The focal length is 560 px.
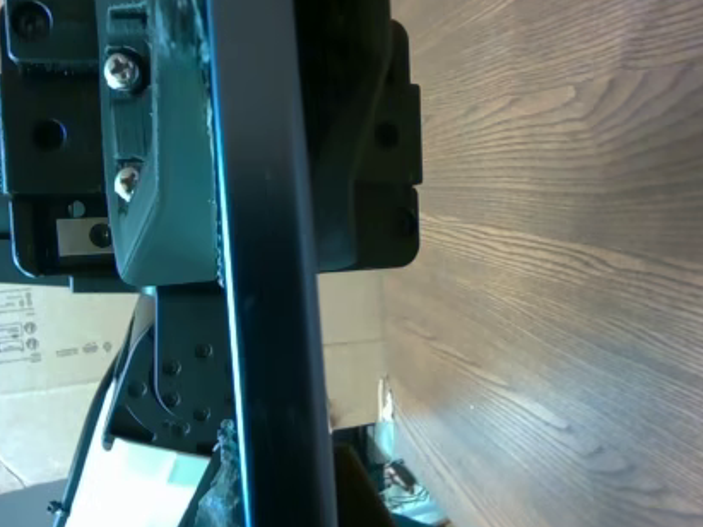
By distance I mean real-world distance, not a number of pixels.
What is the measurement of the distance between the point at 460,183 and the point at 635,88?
0.230 metres

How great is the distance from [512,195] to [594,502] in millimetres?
259

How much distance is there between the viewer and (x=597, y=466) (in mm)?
443

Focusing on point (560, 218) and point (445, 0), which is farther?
point (445, 0)

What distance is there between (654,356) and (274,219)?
384mm

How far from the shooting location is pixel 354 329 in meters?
0.859

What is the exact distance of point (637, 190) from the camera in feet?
1.221

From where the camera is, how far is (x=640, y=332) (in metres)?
0.385

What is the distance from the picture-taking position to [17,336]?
742mm

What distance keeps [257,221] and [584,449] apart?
1.529 ft

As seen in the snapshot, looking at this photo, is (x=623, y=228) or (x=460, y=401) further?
(x=460, y=401)

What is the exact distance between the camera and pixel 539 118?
1.484ft

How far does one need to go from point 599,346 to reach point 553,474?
14.4 centimetres

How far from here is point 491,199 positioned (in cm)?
53.0

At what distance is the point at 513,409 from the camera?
0.544 metres

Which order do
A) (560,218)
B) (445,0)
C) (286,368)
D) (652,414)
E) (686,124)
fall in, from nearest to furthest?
(286,368) → (686,124) → (652,414) → (560,218) → (445,0)

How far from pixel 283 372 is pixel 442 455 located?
2.300ft

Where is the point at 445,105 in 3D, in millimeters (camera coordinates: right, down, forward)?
(97, -164, 584)

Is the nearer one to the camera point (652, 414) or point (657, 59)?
point (657, 59)

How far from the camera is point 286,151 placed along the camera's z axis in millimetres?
63

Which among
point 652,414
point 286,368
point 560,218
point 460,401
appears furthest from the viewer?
point 460,401

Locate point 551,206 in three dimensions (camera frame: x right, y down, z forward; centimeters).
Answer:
(15.9, -4.6, 45.3)

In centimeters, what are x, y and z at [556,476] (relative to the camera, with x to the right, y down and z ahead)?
(17.8, 18.6, 49.4)
